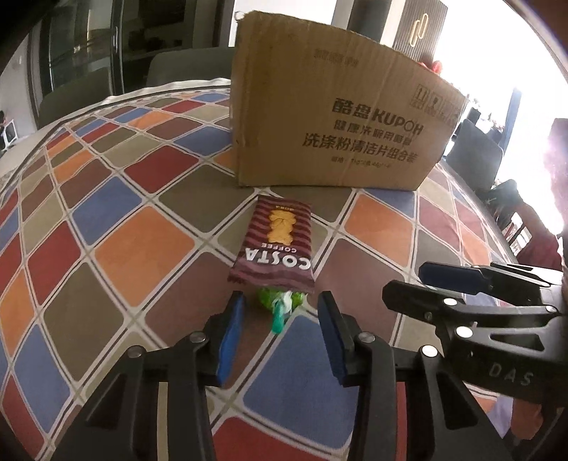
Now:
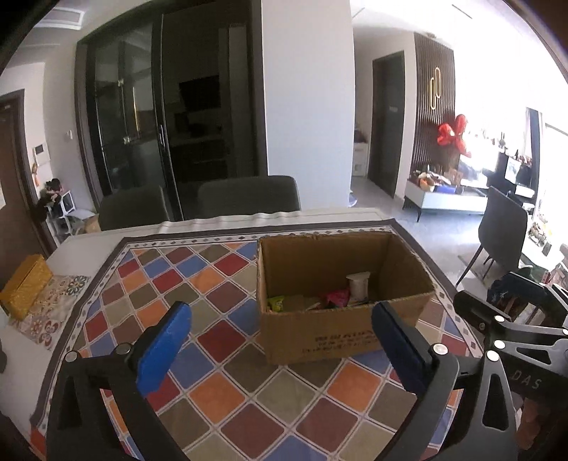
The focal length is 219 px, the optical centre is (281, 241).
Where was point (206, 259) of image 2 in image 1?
[152, 107]
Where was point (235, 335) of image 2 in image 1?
[183, 158]
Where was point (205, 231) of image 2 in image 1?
[154, 93]
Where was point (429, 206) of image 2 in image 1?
hidden
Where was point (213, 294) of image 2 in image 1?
[157, 128]
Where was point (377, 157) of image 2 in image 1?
hidden
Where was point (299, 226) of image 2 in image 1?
hidden
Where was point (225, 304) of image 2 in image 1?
[171, 133]
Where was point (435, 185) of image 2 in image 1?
hidden
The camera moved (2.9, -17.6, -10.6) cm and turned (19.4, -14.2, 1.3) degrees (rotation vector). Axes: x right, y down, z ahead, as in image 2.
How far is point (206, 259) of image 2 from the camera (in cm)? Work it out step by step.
Same point in image 1: (152, 107)
Lens distortion: too large to triangulate
Estimated depth ~ 54.0 cm
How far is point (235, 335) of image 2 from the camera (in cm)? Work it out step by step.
Same point in image 1: (183, 158)
Lens distortion: too large to triangulate
Estimated depth ~ 35.4 cm
